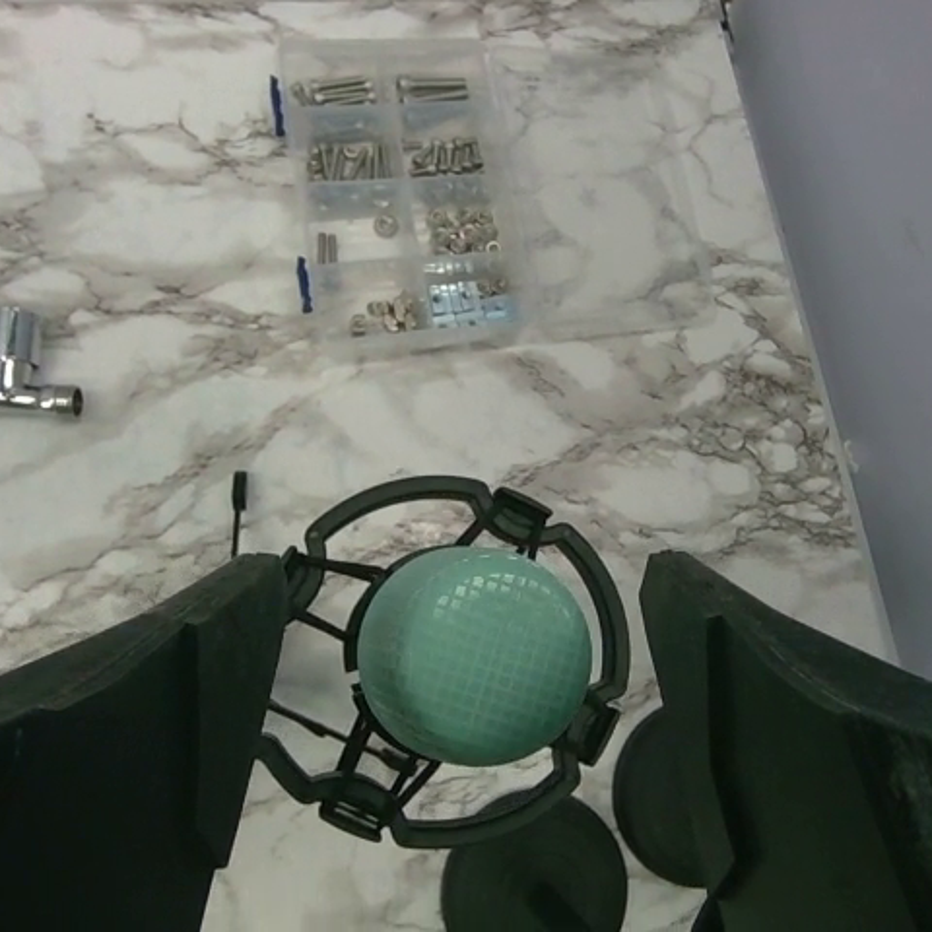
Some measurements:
(1) Check whether the faucet lies right of the TCP.
Solution: No
(2) How far is the faucet in front of your fingers, counting only the gripper's forward direction? (Unit: centimetres)
Solution: 24.6 cm
